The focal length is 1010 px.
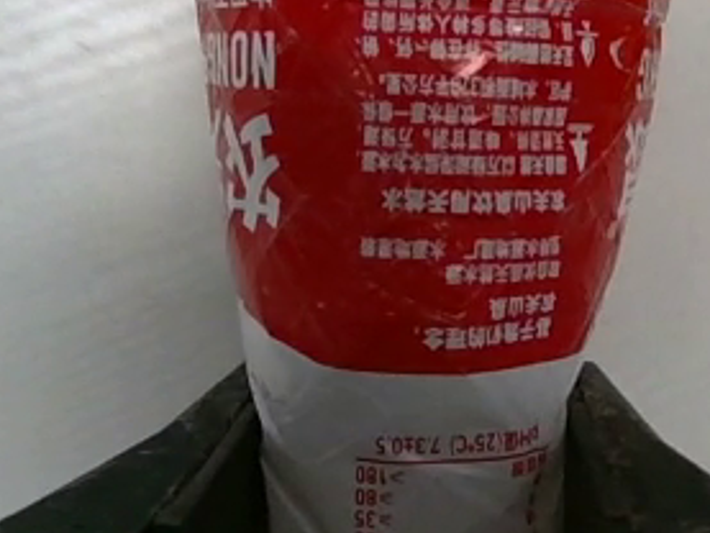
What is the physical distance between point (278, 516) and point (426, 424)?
0.077 feet

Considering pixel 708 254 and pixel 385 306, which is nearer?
pixel 385 306

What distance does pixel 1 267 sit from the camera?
0.181 meters

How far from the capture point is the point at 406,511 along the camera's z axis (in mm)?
114

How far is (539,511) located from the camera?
0.395 feet

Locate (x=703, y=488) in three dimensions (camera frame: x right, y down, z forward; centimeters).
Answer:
(3.2, 2.1, 9.0)

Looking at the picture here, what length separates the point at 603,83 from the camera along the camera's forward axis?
10.0 centimetres

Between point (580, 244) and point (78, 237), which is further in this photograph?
point (78, 237)

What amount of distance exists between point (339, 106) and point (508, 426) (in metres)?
0.041

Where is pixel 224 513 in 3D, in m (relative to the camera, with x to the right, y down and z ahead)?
(-0.013, 0.025, 0.102)

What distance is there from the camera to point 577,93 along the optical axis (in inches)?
3.88

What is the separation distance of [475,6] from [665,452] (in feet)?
0.159

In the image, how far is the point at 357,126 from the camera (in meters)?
0.096

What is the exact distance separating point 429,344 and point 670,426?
0.113 meters

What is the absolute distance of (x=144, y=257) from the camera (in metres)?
0.183

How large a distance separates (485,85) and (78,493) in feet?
0.176

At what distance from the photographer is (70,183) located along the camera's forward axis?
179mm

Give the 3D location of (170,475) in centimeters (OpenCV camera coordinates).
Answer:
(-1.7, 2.0, 9.9)

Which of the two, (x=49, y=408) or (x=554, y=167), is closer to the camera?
(x=554, y=167)

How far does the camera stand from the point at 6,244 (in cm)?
18.0

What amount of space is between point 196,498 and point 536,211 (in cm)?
4.3
